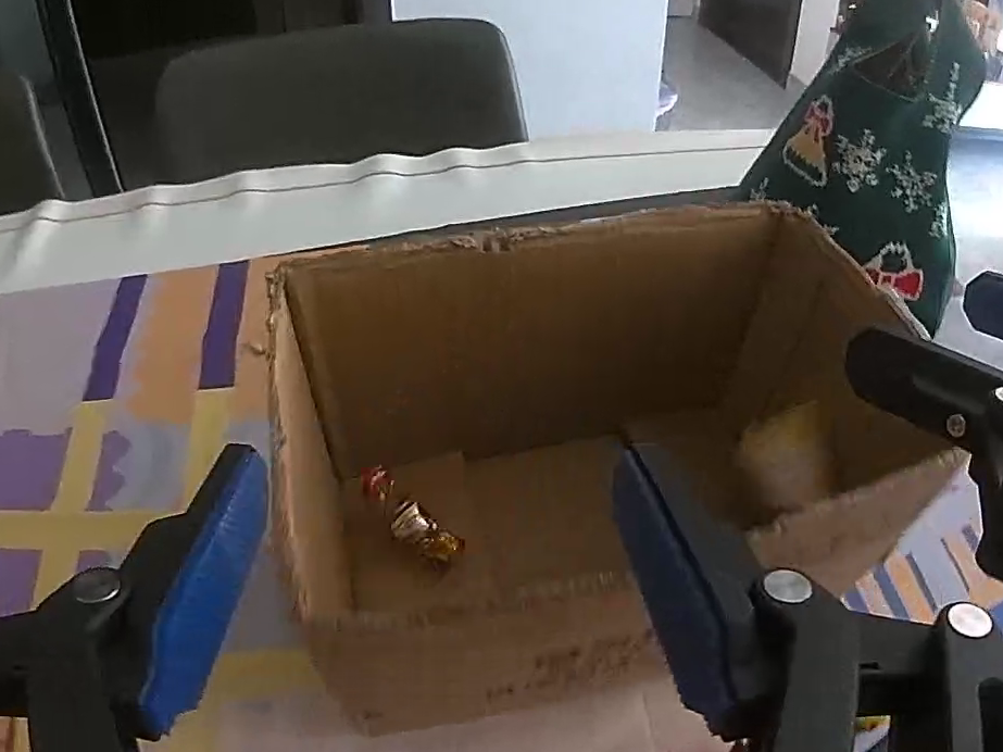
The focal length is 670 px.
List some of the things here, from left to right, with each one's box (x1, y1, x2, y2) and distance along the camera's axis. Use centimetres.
1. dark gray chair: [154, 18, 527, 183]; 62.6 cm
2. brown cardboard box: [271, 204, 960, 732]; 30.4 cm
3. gold wrapped candy: [362, 466, 465, 568]; 30.3 cm

